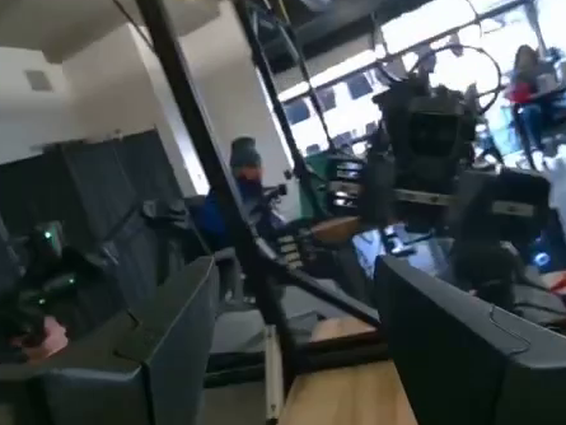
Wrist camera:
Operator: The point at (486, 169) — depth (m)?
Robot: 0.351 m
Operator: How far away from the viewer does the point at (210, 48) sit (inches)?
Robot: 149.1 in
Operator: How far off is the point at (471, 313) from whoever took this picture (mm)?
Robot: 75 mm
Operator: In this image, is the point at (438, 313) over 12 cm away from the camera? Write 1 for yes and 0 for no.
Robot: 0
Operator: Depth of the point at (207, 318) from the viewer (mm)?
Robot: 90 mm
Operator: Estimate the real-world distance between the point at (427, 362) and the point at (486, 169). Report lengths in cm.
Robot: 31.0 cm
